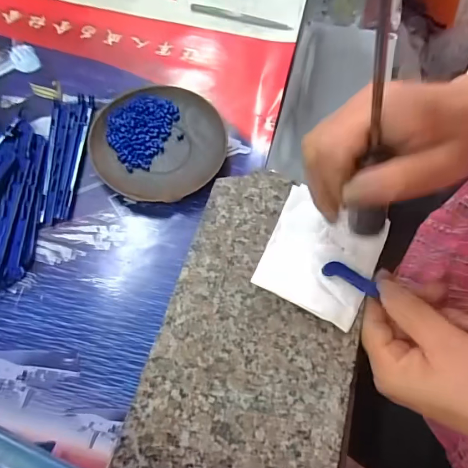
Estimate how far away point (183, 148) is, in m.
0.32
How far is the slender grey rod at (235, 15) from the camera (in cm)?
39.6
